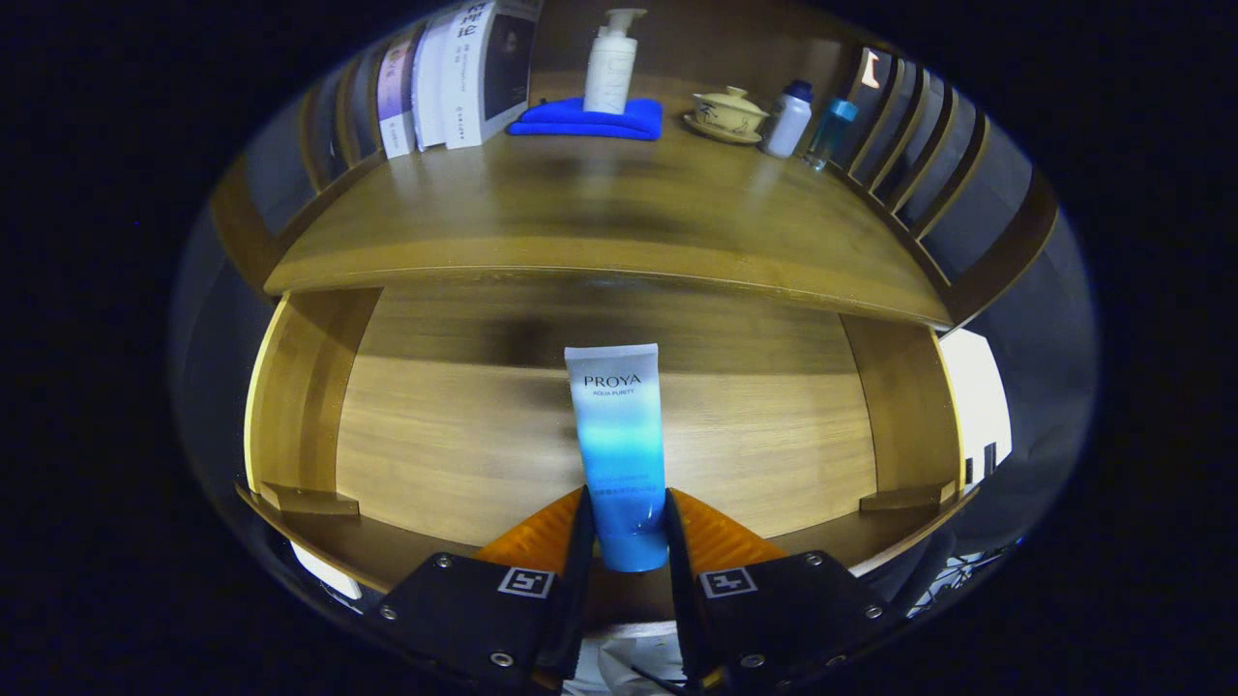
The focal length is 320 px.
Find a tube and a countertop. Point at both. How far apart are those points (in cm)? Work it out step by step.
Tube: at (619, 445), depth ≈ 11.8 cm
Countertop: at (600, 213), depth ≈ 14.9 cm
Difference in the image plane ≈ 12.6 cm
Depth difference = 14.9 - 11.8 = 3.1 cm
Distance = √(difference in the image plane² + depth difference²) = √(12.6² + 3.1²) = 13.0 cm
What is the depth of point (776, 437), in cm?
21.8
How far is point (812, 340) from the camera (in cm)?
26.8
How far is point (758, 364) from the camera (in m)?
0.24
